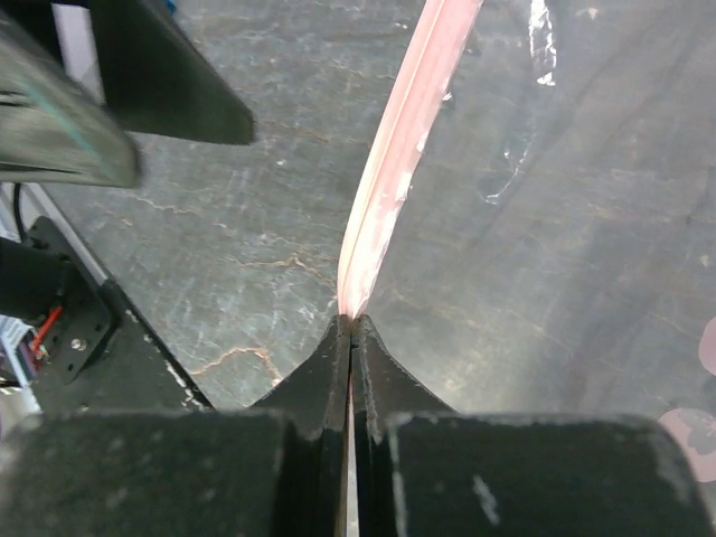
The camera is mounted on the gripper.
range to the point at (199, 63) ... 19.8cm
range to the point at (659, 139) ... 23.9cm
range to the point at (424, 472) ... 3.2cm
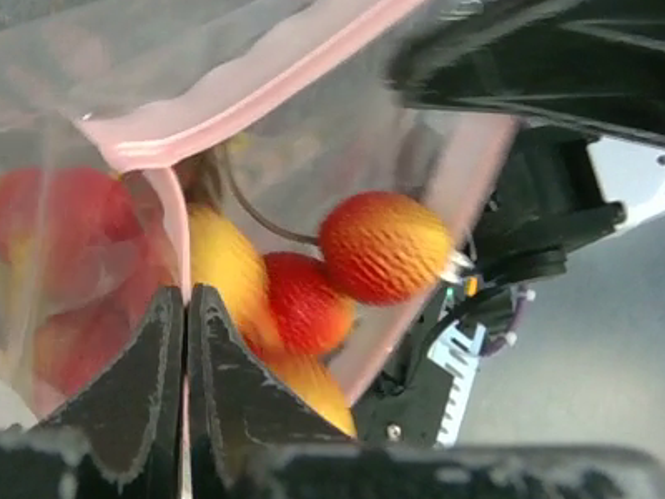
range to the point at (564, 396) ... 59.3cm
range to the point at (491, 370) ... 55.6cm
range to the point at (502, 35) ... 16.0cm
